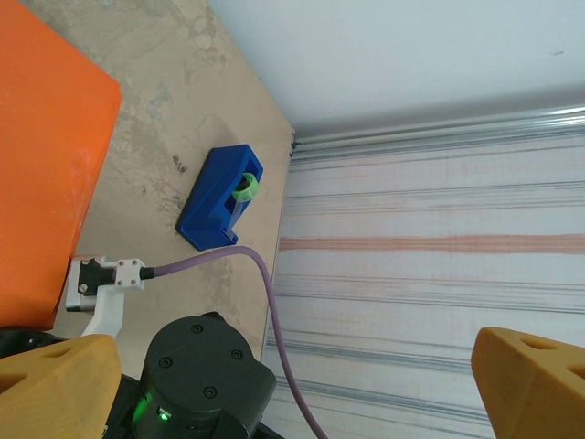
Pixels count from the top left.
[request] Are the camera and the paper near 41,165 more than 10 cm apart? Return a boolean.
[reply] True
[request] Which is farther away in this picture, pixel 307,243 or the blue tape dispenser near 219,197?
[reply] pixel 307,243
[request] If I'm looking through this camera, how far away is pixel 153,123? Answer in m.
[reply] 0.44
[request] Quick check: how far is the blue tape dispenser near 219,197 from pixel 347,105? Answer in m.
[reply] 0.48
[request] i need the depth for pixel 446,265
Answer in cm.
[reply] 69
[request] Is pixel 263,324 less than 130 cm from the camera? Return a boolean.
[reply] True
